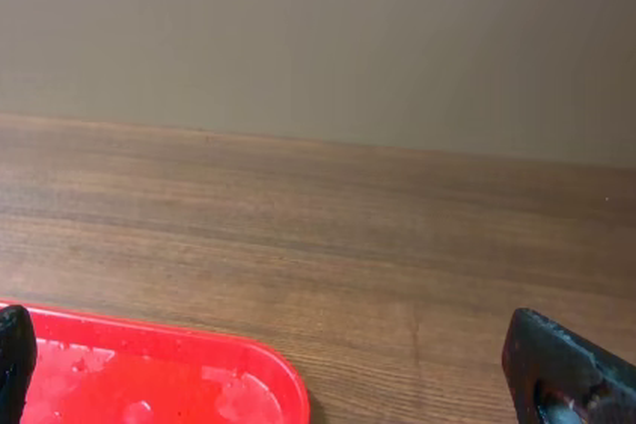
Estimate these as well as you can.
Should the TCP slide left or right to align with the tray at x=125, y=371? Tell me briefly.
My answer: left.
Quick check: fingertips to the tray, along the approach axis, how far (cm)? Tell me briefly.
Around 14.2 centimeters to go.
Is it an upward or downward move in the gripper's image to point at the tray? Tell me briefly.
That's a move down.
